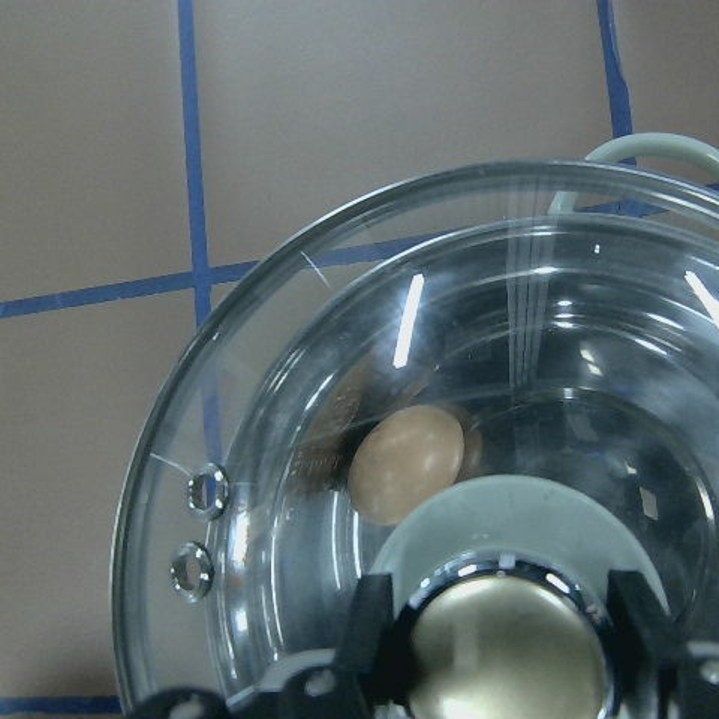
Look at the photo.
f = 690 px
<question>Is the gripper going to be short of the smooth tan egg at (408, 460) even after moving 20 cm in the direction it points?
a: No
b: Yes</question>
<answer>a</answer>
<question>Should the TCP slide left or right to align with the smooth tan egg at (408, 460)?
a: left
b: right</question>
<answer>a</answer>
